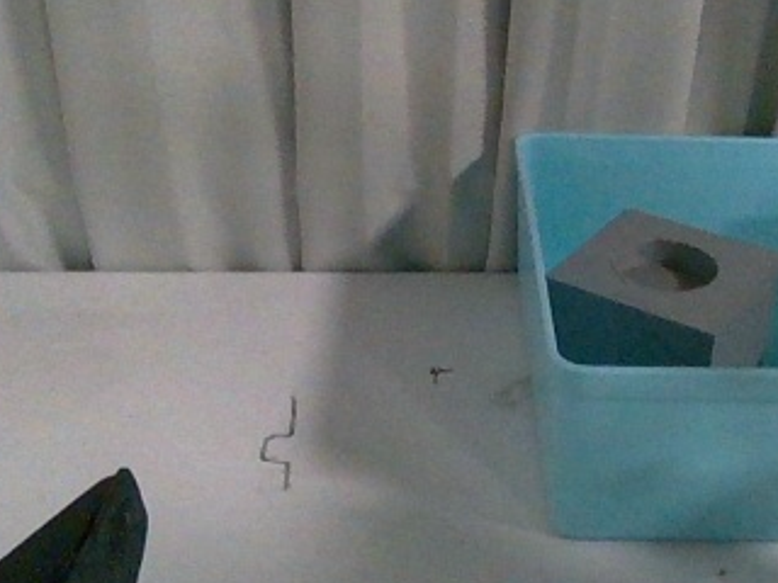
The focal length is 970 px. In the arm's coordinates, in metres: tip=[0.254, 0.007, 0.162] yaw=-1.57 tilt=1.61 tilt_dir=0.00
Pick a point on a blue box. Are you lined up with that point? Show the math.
Blue box: at (747, 440)
Where the gripper would land if it went straight down: below the image
Offset right in the image ≈ 0.130 m
Offset up in the image ≈ 0.241 m
Image right, in the arm's axes = (cos(yaw), sin(yaw)) = (cos(-1.57), sin(-1.57)) = (0.001, -1.000)
Image up, in the arm's axes = (-sin(yaw), cos(yaw)) = (1.000, 0.001)
Move = offset right × image right + offset up × image up = 0.130 × (0.001, -1.000) + 0.241 × (1.000, 0.001) = (0.241, -0.130) m
Target = tip + move = (0.254, 0.007) + (0.241, -0.130) = (0.495, -0.123) m
Length of the move = √(0.241² + (-0.130)²) = 0.274 m
Lined up (within 0.02 m)? 0.274 ≥ 0.02, so no
